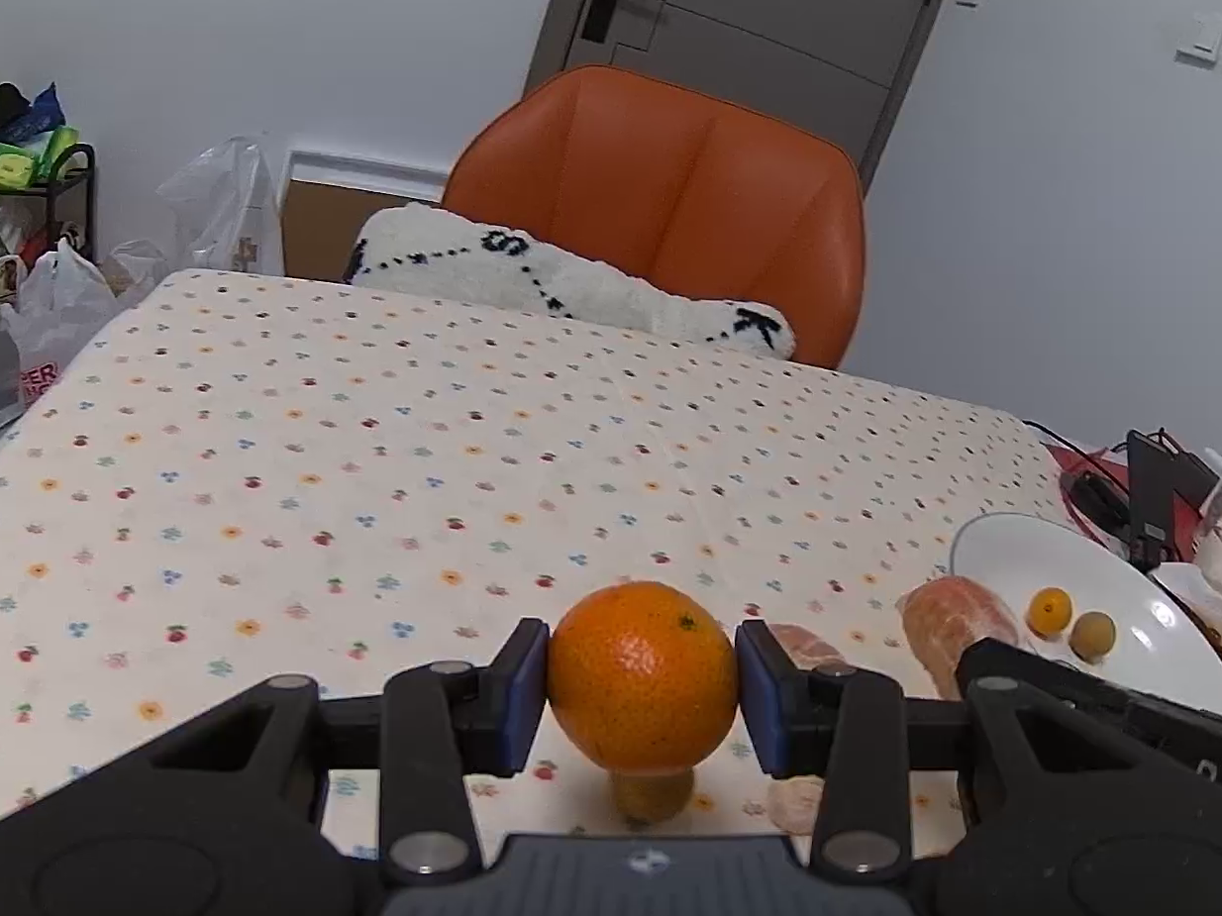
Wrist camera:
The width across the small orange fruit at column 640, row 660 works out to 4 centimeters.
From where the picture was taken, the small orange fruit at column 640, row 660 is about 13 centimeters away.
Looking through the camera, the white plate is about 36 centimeters away.
